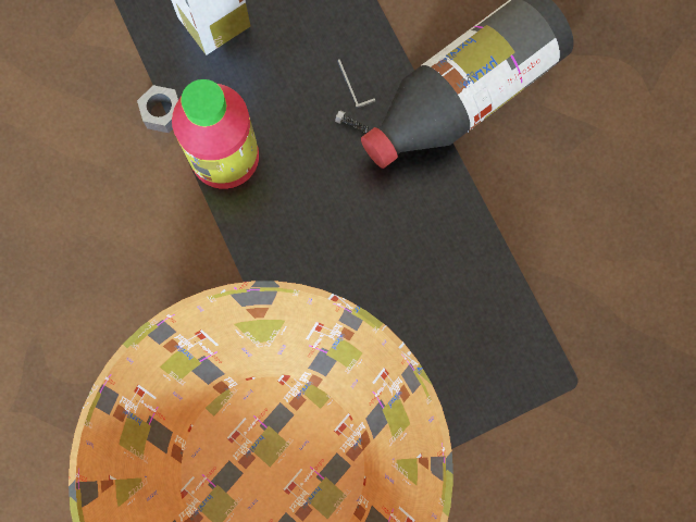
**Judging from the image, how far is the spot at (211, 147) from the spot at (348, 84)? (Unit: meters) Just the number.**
0.156

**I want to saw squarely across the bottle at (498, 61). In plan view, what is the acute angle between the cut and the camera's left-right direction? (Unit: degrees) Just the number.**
51

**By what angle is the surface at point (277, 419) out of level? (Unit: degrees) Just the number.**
0

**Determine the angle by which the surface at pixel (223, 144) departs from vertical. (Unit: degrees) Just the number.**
33

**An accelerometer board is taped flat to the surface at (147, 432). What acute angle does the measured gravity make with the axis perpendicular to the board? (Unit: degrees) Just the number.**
57

